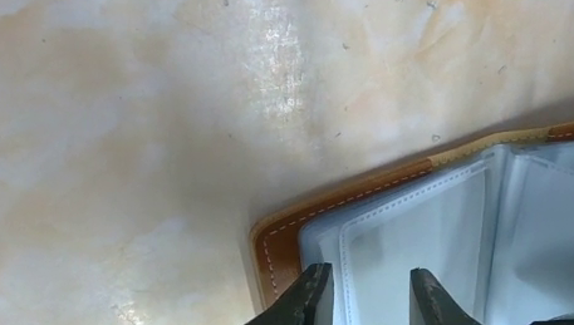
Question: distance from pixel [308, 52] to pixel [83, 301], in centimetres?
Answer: Looks like 8.1cm.

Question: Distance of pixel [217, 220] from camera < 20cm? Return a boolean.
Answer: true

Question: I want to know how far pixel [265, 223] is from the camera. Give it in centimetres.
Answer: 14.6cm from the camera.

